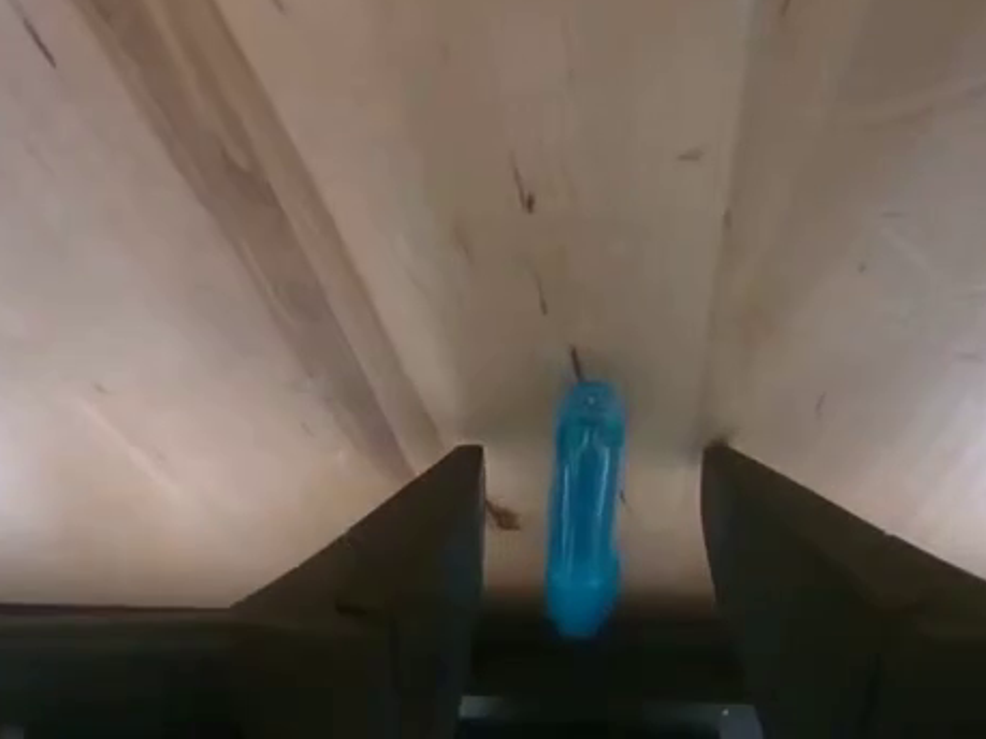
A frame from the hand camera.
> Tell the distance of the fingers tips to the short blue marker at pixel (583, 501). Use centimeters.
Around 0.6 centimetres to the short blue marker at pixel (583, 501).
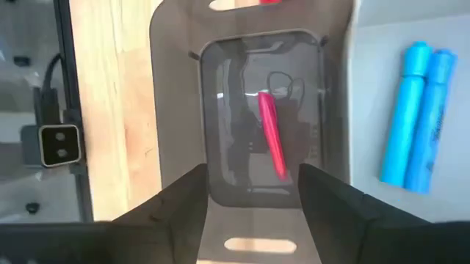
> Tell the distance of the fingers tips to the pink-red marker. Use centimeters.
Around 12.4 centimetres to the pink-red marker.
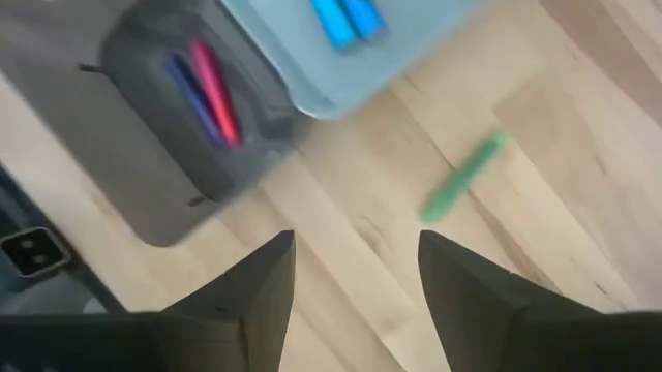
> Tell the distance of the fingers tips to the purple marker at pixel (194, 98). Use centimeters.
Around 22.3 centimetres to the purple marker at pixel (194, 98).
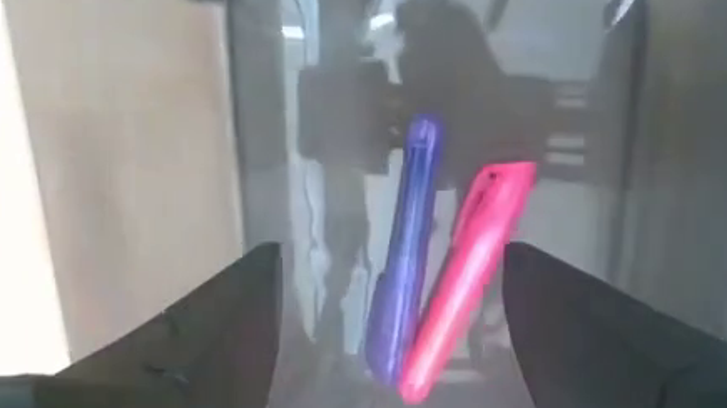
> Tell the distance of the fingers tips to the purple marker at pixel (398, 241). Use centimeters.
Around 6.3 centimetres to the purple marker at pixel (398, 241).
